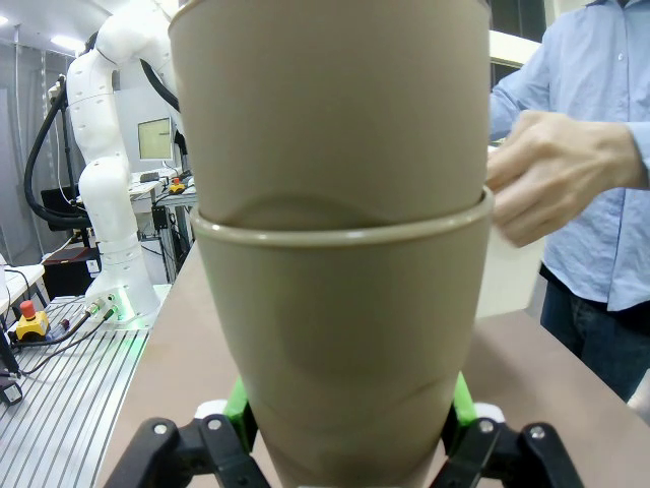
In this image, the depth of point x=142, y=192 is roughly 215.5 centimetres.
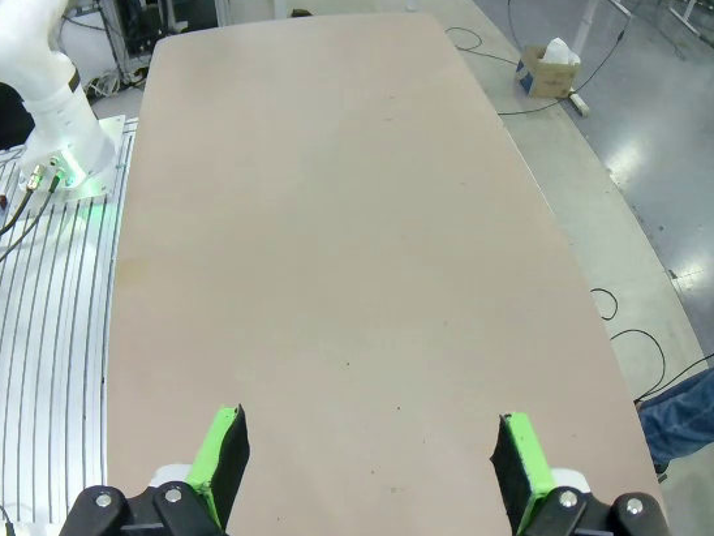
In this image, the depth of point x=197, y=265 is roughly 56.6 centimetres.
